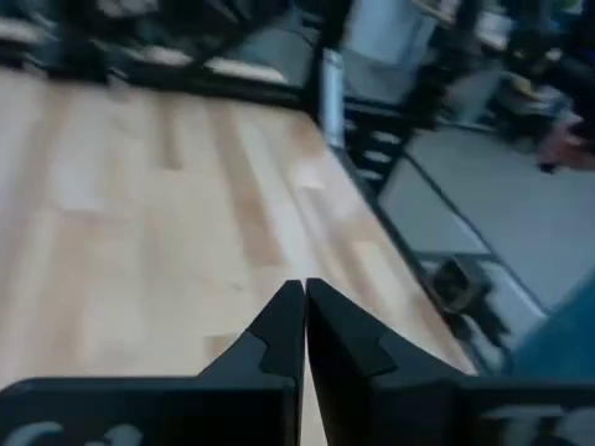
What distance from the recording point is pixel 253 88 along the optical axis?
68.1cm

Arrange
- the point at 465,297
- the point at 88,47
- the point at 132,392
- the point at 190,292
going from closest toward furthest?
the point at 132,392 → the point at 190,292 → the point at 465,297 → the point at 88,47

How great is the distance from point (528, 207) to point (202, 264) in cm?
267.3

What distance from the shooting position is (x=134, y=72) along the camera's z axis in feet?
1.92

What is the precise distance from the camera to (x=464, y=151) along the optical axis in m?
2.99

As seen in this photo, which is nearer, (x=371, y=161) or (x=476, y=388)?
(x=476, y=388)

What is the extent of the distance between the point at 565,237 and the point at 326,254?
248.2cm

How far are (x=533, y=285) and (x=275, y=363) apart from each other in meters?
2.17

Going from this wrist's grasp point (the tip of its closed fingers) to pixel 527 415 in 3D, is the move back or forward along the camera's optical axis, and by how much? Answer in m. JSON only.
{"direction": "back", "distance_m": 0.072}

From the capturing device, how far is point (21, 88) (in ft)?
1.62

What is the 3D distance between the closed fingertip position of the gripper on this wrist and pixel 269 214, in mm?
343

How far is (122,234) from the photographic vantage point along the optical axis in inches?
14.11

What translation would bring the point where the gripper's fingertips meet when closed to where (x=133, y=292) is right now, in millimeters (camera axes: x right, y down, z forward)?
(-135, 37, 205)

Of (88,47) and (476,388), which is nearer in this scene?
(476,388)

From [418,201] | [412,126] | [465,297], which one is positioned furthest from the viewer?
[418,201]

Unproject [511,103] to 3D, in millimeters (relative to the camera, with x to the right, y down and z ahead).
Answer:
(1657, -933, 3258)

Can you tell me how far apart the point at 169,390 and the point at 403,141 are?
32.02 inches

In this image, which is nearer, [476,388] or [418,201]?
[476,388]

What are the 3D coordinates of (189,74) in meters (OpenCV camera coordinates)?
(-0.173, -0.234, 0.625)

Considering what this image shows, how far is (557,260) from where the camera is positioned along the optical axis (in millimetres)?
2170

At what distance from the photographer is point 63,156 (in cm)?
41.8

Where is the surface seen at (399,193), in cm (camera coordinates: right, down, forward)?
(55.1, -15.9, 224.6)

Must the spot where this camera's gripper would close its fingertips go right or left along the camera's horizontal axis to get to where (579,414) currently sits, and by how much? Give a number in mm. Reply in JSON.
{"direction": "right", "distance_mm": 24}

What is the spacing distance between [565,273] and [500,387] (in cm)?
245.6

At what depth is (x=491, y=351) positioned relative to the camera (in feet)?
1.21

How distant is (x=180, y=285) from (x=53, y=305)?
0.10m

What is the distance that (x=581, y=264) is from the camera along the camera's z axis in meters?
2.22
